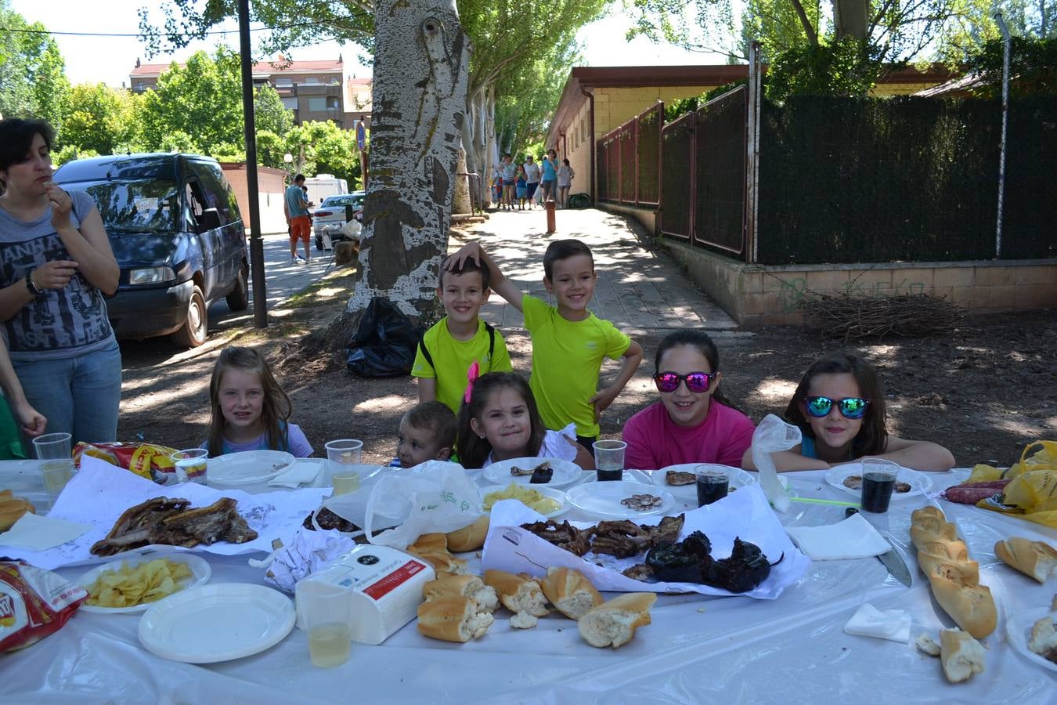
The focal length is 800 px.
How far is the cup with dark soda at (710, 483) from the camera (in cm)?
236.3
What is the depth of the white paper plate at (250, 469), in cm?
297.9
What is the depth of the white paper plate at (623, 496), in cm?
251.0
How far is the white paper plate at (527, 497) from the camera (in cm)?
253.9
